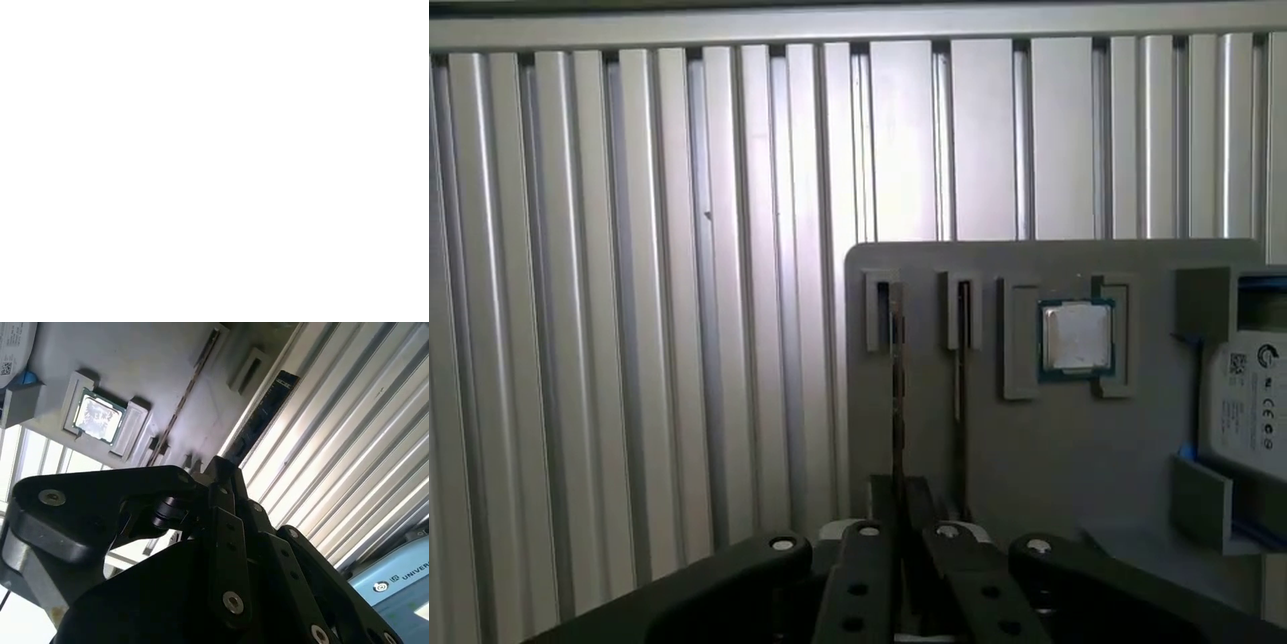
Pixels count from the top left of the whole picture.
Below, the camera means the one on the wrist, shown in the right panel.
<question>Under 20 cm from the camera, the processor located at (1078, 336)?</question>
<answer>No</answer>
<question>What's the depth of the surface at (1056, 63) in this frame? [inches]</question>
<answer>It's 10.0 in away.</answer>
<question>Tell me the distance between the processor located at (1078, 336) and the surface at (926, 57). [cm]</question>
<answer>About 15.0 cm apart.</answer>
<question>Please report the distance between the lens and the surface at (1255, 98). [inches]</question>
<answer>Roughly 10.1 in.</answer>
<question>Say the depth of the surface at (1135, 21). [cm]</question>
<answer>Maybe 25.2 cm.</answer>
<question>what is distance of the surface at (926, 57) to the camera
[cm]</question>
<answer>Estimated at 25.2 cm.</answer>
